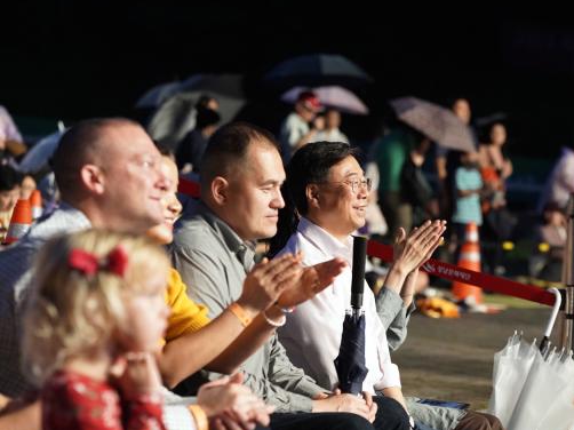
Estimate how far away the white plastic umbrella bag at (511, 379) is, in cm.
1010.1
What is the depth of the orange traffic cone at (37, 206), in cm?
1316.7
